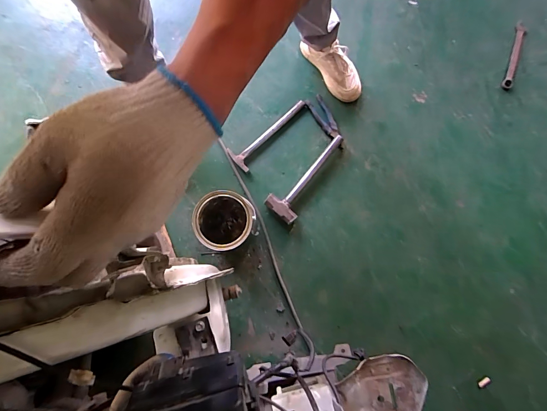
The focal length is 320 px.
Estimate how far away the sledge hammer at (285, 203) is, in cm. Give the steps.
Edge pixels: (343, 138), (274, 214)
True span parallel to the image plane ≈ 32.7 cm
Span in pixels = √((343 - 274)² + (214 - 138)²) = 103 px
Depth = focal length × true span / span in pixels = 320 × 32.7 / 103 = 101.6 cm
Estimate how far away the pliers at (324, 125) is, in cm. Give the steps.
Edge pixels: (315, 98), (343, 147)
True span parallel to the image plane ≈ 18.6 cm
Span in pixels = √((343 - 315)² + (147 - 98)²) = 56 px
Depth = focal length × true span / span in pixels = 320 × 18.6 / 56 = 106.3 cm
